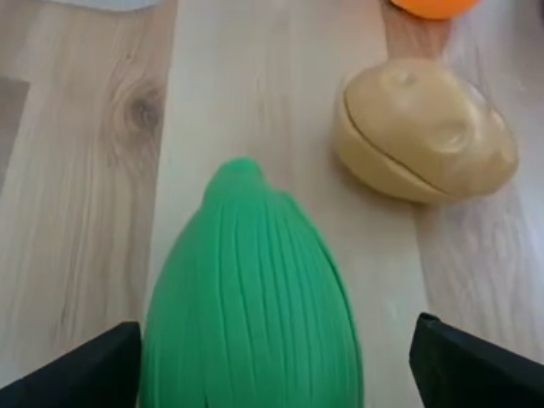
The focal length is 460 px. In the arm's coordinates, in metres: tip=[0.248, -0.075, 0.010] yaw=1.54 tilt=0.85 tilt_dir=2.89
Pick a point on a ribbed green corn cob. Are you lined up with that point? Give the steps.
Ribbed green corn cob: at (252, 361)
Spot straight below the gripper: (273, 340)
Offset right in the image ≈ -0.011 m
Offset up in the image ≈ -0.011 m
Image right, in the arm's axes = (cos(yaw), sin(yaw)) = (cos(1.54), sin(1.54)) = (0.031, 1.000)
Image up, in the arm's axes = (-sin(yaw), cos(yaw)) = (-1.000, 0.031)
Move = offset right × image right + offset up × image up = -0.011 × (0.031, 1.000) + (-0.011) × (-1.000, 0.031) = (0.011, -0.011) m
New position = tip + move = (0.248, -0.075) + (0.011, -0.011) = (0.259, -0.086) m
Length of the move = √(0.011² + (-0.011)²) = 0.016 m
Lined up (within 0.02 m)? 0.016 < 0.02, so yes
